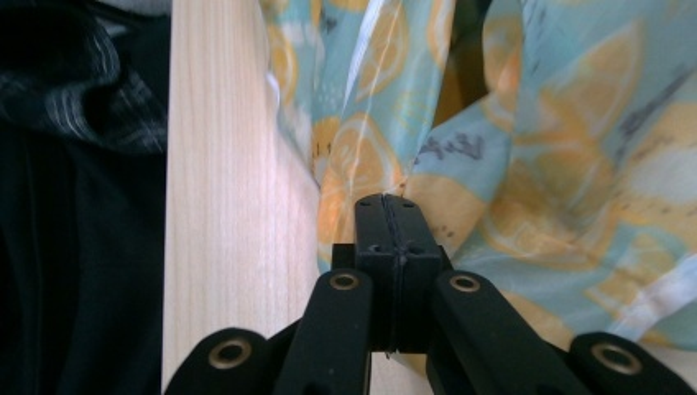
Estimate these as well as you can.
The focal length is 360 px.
**Question:** Range to the point at <84, 282>, in mm?
**Answer:** approx. 200 millimetres

**Question:** What's the distance from my viewpoint to the point at <480, 295>, in mm?
**Answer:** approx. 66 millimetres

**Question:** What distance separates the point at <22, 209> from the camera, in mm?
**Answer:** approx. 198 millimetres

**Question:** Please report the distance between the lens and the point at <142, 264>. Report lengths in mm.
**Answer:** approx. 211 millimetres

**Question:** Can you tell how far the point at <81, 145> is from the camera, in mm?
**Answer:** approx. 223 millimetres

**Question:** Please report the distance between the lens and the point at <212, 79>. Report lengths in mm.
**Answer:** approx. 187 millimetres

**Question:** How much distance separates the camera from the point at <18, 180>, in mm?
**Answer:** approx. 204 millimetres

